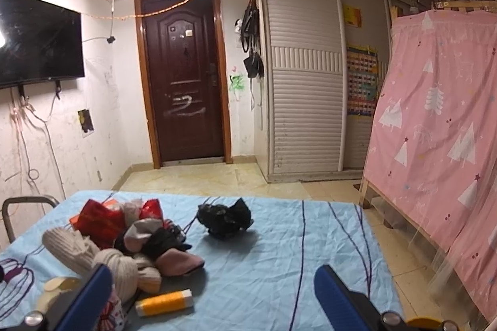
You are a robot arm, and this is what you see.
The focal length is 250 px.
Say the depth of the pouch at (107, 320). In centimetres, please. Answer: 18.7 cm.
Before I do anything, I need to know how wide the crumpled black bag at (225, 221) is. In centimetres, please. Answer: 4.7 cm.
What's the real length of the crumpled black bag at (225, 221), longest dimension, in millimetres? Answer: 70 mm.
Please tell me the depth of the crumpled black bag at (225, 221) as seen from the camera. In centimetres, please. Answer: 31.3 cm.
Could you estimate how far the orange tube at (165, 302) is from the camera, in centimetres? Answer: 22.2 cm.
